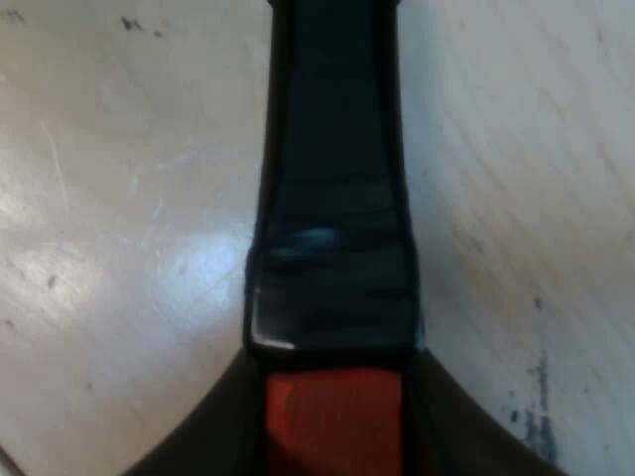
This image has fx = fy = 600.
distance from the surface at (139, 79) to the black handle near (332, 228) is roughly 72 mm
The distance of the surface at (80, 393) from the surface at (285, 19) is about 87 mm.
The distance separating the surface at (439, 230) and the surface at (448, 300) is roughly 16 mm.
